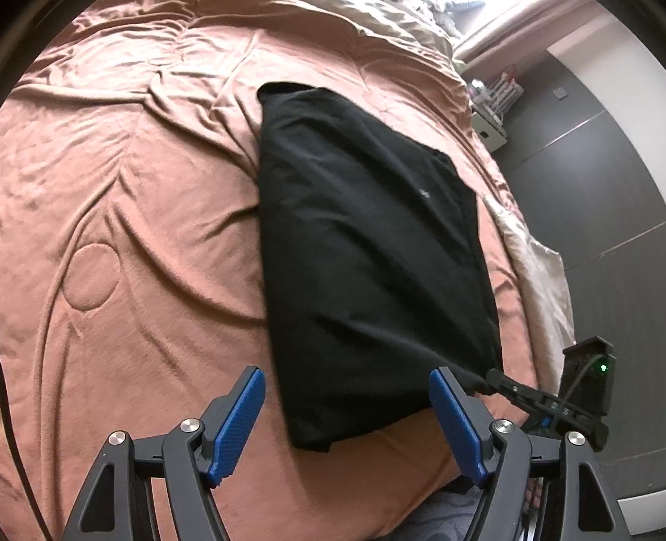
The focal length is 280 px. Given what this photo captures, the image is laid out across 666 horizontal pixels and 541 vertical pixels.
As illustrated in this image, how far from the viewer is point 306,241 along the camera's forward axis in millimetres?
187

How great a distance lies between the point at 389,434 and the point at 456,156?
57.3cm

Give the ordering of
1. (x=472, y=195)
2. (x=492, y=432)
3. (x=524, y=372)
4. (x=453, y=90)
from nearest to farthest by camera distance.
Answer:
(x=492, y=432) → (x=472, y=195) → (x=524, y=372) → (x=453, y=90)

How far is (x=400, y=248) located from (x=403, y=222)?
29 millimetres

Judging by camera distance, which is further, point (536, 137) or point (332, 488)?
point (536, 137)

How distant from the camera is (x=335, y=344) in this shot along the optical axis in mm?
173

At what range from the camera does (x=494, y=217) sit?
1.645 feet

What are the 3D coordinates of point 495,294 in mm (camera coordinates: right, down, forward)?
(261, 34, 390)

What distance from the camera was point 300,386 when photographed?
0.550 feet

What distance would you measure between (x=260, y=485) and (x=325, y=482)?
0.05m

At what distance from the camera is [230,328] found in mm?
186

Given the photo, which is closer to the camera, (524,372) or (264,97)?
(264,97)

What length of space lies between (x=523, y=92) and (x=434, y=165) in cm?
179.0

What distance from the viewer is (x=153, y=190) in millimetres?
195

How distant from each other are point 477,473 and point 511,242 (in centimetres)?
53.4

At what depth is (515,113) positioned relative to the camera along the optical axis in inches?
49.99

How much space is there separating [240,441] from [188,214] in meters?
0.18

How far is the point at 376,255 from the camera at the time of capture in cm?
20.0

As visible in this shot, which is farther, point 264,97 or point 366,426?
point 264,97

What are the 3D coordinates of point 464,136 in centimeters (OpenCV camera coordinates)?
(34.2, -36.5, 61.8)

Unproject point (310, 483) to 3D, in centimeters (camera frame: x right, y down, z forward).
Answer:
(-1.8, 15.5, 15.9)

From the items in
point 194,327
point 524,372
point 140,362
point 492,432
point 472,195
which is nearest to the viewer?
point 492,432

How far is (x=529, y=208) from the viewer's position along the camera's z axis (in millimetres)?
1249
